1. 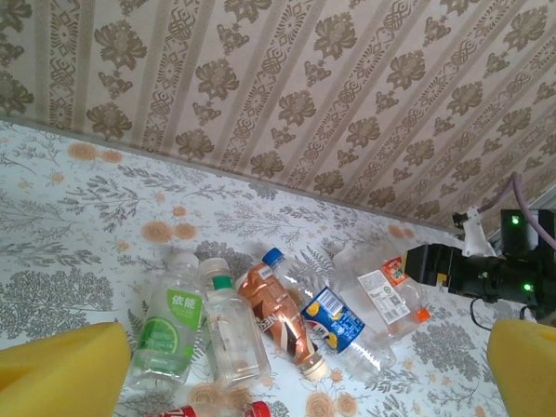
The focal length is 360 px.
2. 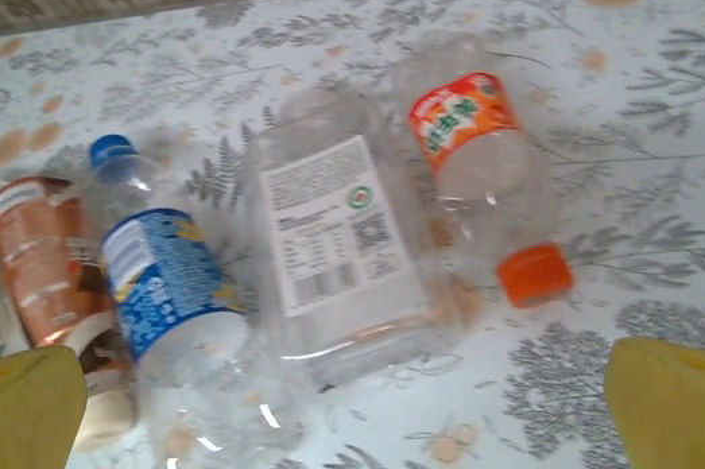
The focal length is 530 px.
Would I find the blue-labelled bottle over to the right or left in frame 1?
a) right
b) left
a
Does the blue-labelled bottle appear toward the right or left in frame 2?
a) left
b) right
a
